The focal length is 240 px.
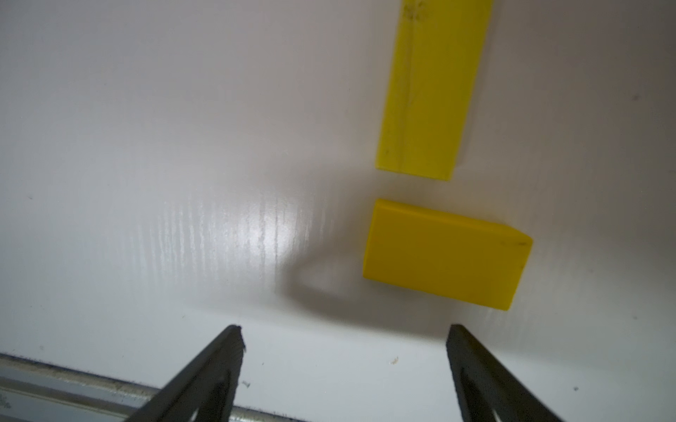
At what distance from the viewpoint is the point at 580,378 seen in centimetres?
11.5

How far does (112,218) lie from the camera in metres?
0.117

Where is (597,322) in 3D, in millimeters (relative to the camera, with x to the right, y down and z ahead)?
(120, 49, 110)

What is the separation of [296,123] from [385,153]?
4.0 cm

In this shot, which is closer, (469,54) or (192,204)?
(469,54)

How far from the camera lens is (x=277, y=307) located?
4.81 inches

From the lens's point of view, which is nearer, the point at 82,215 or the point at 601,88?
the point at 601,88

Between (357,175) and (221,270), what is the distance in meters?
0.082

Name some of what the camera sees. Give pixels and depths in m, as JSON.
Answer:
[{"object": "short yellow block", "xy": [444, 256], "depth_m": 0.096}]

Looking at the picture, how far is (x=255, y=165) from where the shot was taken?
10.7cm

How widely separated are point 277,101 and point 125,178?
0.082 meters

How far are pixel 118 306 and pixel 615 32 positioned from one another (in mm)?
252

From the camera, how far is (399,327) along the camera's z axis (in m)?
0.119

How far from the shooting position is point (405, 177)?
104mm

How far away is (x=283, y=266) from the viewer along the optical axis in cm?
11.7

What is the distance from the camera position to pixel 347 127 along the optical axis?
100 millimetres

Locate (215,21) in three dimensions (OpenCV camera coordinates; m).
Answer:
(-0.051, -0.071, 0.096)
